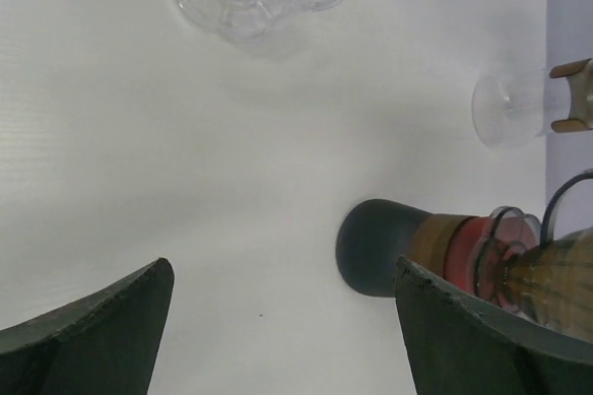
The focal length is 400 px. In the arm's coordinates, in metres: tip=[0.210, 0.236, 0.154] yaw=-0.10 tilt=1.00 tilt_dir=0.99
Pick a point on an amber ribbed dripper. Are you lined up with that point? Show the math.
Amber ribbed dripper: at (568, 273)
Going straight down, the gripper lands at: (159, 239)
Gap right in the picture ≈ 0.154 m
Gap up in the picture ≈ -0.011 m
Picture right, in the arm's axes = (cos(yaw), sin(yaw)) = (cos(-0.10), sin(-0.10)) = (0.995, -0.100)
Picture up, in the arm's axes = (-sin(yaw), cos(yaw)) = (0.100, 0.995)
Move = gap right · picture right + gap up · picture up = 0.154 · (0.995, -0.100) + (-0.011) · (0.100, 0.995) = (0.152, -0.026) m
New position = tip + move = (0.210, 0.236) + (0.152, -0.026) = (0.362, 0.210) m
Distance to move = √(0.152² + (-0.026)²) = 0.154 m
Lined up (within 0.02 m)? 0.154 ≥ 0.02, so no
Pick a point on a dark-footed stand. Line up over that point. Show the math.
Dark-footed stand: at (375, 248)
Going straight down, the gripper lands at: (159, 239)
Gap right in the picture ≈ 0.161 m
Gap up in the picture ≈ -0.011 m
Picture right, in the arm's axes = (cos(yaw), sin(yaw)) = (cos(-0.10), sin(-0.10)) = (0.995, -0.100)
Picture up, in the arm's axes = (-sin(yaw), cos(yaw)) = (0.100, 0.995)
Move = gap right · picture right + gap up · picture up = 0.161 · (0.995, -0.100) + (-0.011) · (0.100, 0.995) = (0.159, -0.027) m
New position = tip + move = (0.210, 0.236) + (0.159, -0.027) = (0.369, 0.209) m
Distance to move = √(0.159² + (-0.027)²) = 0.161 m
Already lined up (within 0.02 m)? 0.161 ≥ 0.02, so no
